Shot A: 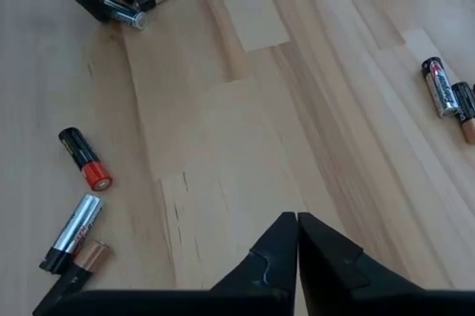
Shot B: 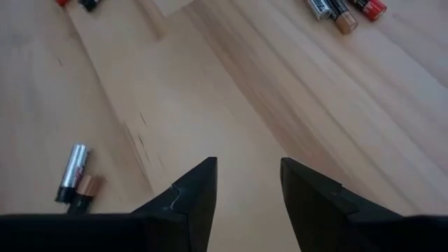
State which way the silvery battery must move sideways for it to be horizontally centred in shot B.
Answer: right
